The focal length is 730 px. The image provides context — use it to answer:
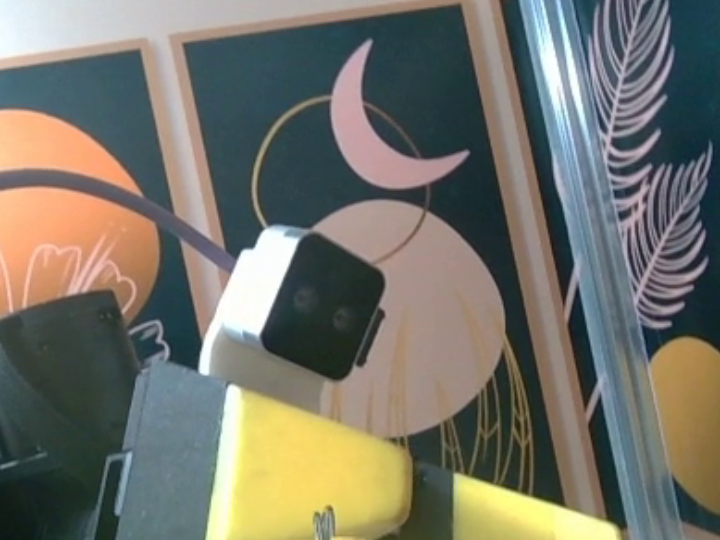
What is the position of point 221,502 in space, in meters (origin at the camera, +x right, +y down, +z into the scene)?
(-0.026, 0.043, 0.133)

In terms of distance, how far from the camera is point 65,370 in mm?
253

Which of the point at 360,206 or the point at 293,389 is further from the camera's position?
the point at 360,206

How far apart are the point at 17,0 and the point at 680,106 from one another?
635mm

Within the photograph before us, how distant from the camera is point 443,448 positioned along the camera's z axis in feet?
2.566

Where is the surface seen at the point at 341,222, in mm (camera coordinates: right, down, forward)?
(-20, -49, 775)

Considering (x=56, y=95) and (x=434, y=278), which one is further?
(x=434, y=278)

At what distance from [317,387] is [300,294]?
0.110 ft

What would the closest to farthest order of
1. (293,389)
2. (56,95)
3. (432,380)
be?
(293,389)
(56,95)
(432,380)

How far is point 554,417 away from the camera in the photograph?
811mm

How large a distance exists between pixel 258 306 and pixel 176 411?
8.2 cm

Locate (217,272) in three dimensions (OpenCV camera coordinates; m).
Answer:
(-0.146, 0.003, 0.741)

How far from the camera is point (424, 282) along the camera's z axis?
2.597ft

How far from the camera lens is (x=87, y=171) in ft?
2.347

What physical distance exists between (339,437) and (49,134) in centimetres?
66.4

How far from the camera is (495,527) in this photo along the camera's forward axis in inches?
8.81

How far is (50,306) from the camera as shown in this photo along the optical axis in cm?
25.7

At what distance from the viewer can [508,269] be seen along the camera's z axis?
0.813 metres

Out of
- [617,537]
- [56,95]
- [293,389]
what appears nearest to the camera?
[617,537]

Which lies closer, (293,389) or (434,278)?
(293,389)

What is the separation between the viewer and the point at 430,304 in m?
0.791

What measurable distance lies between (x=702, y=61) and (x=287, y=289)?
1.818 ft

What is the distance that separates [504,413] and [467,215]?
0.219 m
